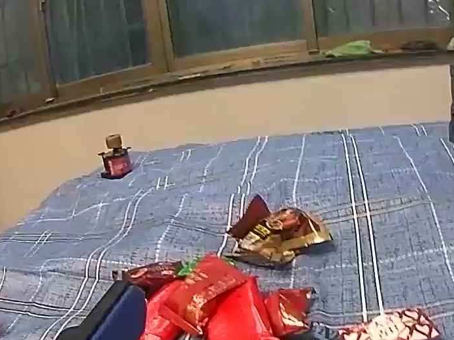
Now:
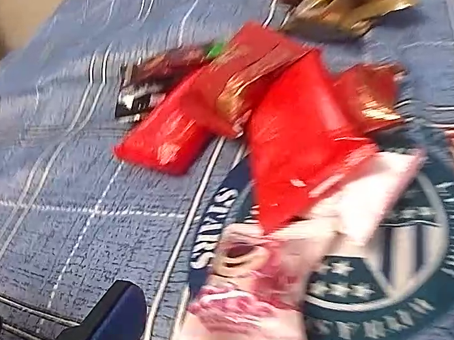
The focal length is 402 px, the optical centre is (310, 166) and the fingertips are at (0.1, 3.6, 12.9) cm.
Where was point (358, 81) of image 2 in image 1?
[281, 299]
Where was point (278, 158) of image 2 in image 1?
out of view
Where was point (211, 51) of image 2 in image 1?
[181, 270]
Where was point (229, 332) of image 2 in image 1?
out of view
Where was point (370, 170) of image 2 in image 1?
out of view
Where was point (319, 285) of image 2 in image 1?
out of view
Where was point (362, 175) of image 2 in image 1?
out of view
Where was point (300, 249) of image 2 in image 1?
out of view
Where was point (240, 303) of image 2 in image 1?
out of view
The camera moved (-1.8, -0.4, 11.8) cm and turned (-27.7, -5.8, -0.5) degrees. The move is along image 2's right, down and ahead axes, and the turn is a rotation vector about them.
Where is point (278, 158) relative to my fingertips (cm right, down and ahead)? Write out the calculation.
Same point in image 1: out of view, so can't triangulate
Depth ≈ 19.6 cm
Right of the camera = (x - centre x) * depth / focal length = (278 - 310) * 19.6 / 402 = -1.6 cm
Down from the camera = (y - centre y) * depth / focal length = (158 - 166) * 19.6 / 402 = -0.4 cm
From the fingertips = (right, down, depth) - fingertips = (-1.6, -0.4, 19.6) - (0.1, 3.6, 12.9) = (-1.7, -4.0, 6.7) cm
Between the fingers? no
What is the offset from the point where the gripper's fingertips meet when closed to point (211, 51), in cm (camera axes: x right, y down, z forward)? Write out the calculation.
Same point in image 1: (181, 270)
Lens distortion: too large to triangulate
Depth ≈ 28.0 cm
Right of the camera ≈ -7.3 cm
Down from the camera ≈ -8.5 cm
From the fingertips = (right, down, depth) - fingertips = (-7.3, -8.5, 28.0) - (0.1, 3.6, 12.9) = (-7.4, -12.1, 15.1) cm
Between the fingers? no
